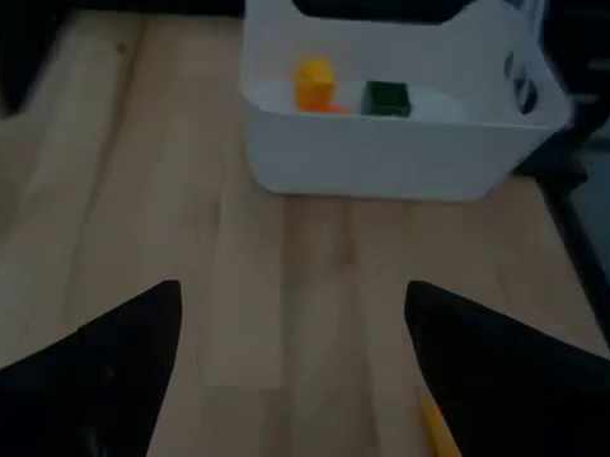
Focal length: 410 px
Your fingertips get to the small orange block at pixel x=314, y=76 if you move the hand 1.1 inches to the right, 2.4 inches up and 9.1 inches forward.
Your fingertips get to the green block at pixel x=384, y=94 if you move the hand 3.2 inches to the right, 1.9 inches up and 9.2 inches forward.
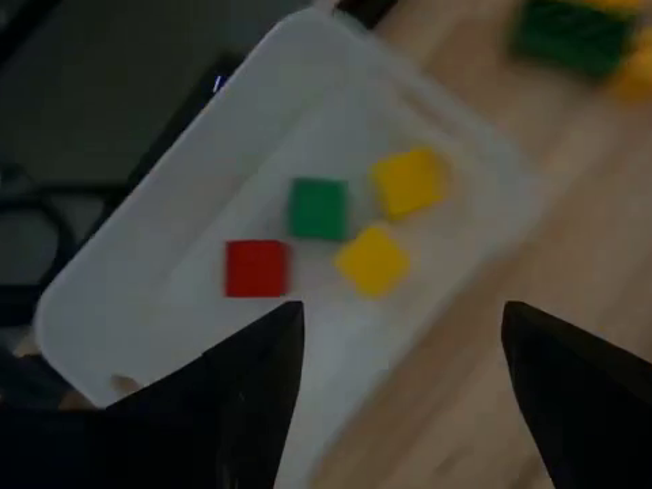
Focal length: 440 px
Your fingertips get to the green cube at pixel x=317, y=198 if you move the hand 1.5 inches to the left, 0.0 inches up and 5.0 inches forward.
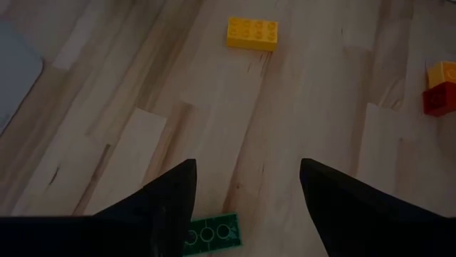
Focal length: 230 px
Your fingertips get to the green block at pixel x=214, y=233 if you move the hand 1.0 inches to the left, 4.4 inches down and 3.1 inches forward.
